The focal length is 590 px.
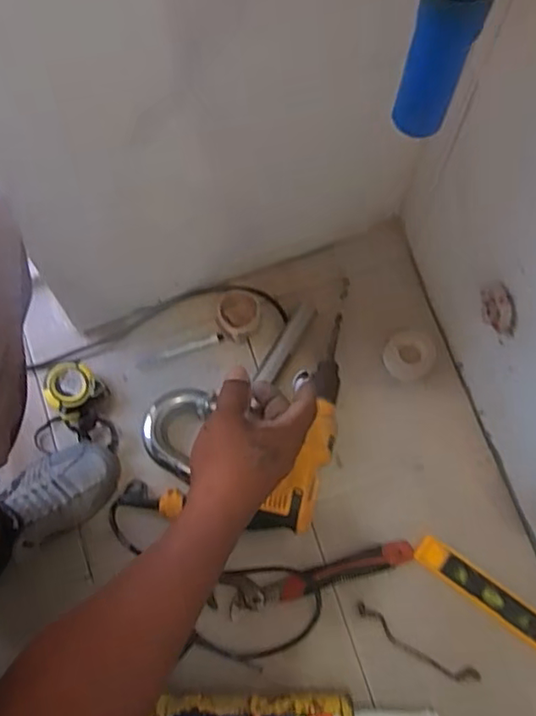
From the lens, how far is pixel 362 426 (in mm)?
839

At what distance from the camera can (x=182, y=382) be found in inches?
33.04

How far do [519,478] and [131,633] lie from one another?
57.2 cm

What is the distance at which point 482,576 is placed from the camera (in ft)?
2.315

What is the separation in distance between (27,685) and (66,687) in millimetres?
25

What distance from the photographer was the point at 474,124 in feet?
2.280

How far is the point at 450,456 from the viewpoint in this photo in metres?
0.794

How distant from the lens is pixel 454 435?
80.8cm

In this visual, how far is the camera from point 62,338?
33.49 inches

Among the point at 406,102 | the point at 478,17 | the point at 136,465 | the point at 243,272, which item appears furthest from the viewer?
the point at 243,272

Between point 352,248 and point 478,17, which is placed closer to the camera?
point 478,17

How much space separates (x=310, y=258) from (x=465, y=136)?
261mm

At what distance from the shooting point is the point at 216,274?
884 mm

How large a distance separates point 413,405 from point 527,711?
423 millimetres

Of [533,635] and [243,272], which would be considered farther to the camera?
[243,272]

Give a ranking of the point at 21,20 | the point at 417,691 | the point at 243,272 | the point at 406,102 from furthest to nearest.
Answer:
the point at 243,272
the point at 417,691
the point at 21,20
the point at 406,102

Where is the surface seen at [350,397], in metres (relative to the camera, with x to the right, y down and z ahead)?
(0.119, 0.070, 0.859)

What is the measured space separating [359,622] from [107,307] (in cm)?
56.2

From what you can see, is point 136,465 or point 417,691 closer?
point 417,691

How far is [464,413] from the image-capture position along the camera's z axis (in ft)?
2.696

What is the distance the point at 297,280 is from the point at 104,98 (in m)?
0.397

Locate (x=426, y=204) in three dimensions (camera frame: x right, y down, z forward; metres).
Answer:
(0.197, -0.172, 0.814)

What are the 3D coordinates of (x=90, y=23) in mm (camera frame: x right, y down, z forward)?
(-131, -230, 506)
